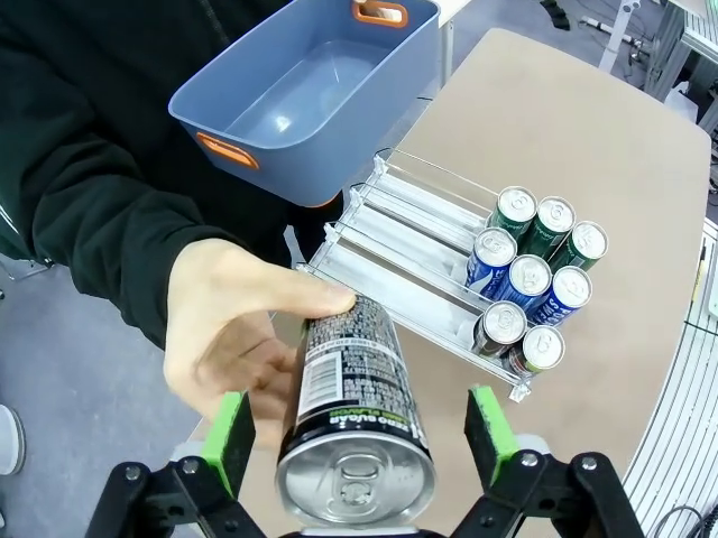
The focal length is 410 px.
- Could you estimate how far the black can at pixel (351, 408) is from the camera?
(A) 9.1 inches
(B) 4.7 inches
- B
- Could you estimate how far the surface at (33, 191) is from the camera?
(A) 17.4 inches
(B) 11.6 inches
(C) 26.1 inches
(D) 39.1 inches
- B
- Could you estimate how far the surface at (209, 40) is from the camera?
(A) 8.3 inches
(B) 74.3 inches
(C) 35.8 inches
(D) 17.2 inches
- D
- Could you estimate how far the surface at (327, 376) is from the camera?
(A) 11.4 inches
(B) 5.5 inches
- B
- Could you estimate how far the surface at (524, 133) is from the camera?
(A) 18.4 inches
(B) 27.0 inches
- B
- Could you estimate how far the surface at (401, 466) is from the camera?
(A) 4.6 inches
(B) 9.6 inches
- A
